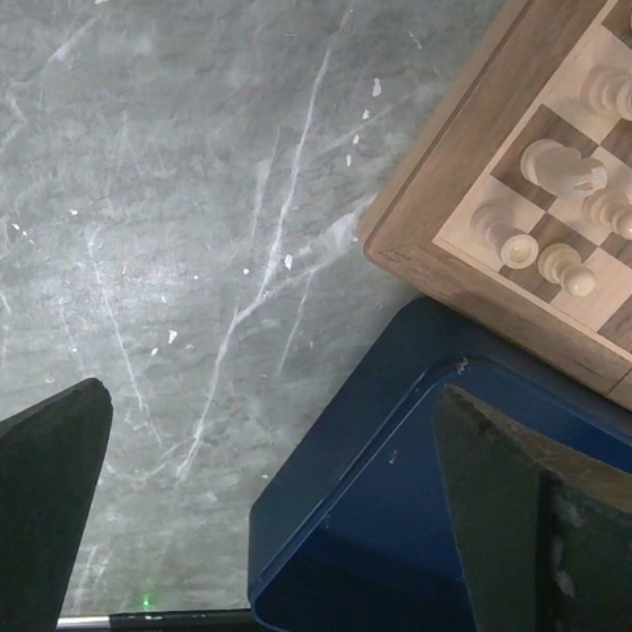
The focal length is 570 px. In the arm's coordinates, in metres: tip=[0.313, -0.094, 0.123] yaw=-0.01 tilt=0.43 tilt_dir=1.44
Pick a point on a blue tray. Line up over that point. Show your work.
Blue tray: pixel (354, 566)
Going straight down, the gripper lands at: (266, 240)
Error right in the image ≈ 0.052 m
Error up in the image ≈ -0.215 m
Image right, in the arm's axes = (cos(yaw), sin(yaw)) = (cos(-0.01), sin(-0.01)) = (1.000, -0.010)
Image up, in the arm's axes = (-sin(yaw), cos(yaw)) = (0.010, 1.000)
Move = error right × image right + error up × image up = 0.052 × (1.000, -0.010) + (-0.215) × (0.010, 1.000) = (0.050, -0.216) m
New position = tip + move = (0.313, -0.094) + (0.050, -0.216) = (0.363, -0.310) m
Distance to move = √(0.050² + (-0.216)²) = 0.222 m
Lined up already (within 0.02 m)? 0.222 ≥ 0.02, so no
